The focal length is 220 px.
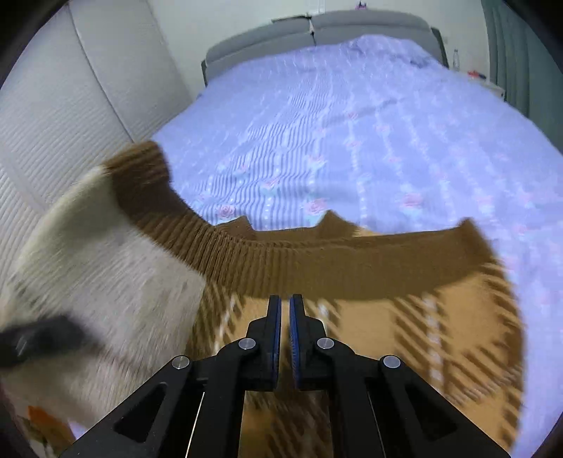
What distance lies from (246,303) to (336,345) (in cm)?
9.3

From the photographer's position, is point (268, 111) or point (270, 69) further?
point (270, 69)

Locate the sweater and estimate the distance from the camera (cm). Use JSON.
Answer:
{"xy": [352, 317], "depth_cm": 14.7}

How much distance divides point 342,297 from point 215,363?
0.376 ft

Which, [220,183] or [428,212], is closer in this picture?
[428,212]

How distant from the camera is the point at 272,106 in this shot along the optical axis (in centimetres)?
46.4

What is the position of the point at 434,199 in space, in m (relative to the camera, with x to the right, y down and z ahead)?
(0.158, -0.045, 0.185)

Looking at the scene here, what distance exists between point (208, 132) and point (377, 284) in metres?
0.526

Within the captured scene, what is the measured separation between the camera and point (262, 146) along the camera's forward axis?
0.330 m

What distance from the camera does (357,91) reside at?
41.2cm

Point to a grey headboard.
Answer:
(316,31)

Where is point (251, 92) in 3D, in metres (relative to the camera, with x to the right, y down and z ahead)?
(-0.123, -0.558, 0.667)

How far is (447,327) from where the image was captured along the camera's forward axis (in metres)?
0.117

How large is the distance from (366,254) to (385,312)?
0.164 feet

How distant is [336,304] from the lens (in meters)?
0.155

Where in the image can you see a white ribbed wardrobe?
[52,105]

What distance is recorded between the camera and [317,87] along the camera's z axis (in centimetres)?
49.9

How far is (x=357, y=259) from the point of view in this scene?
0.168 metres

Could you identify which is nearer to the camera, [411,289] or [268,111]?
[411,289]

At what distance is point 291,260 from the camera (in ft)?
0.571
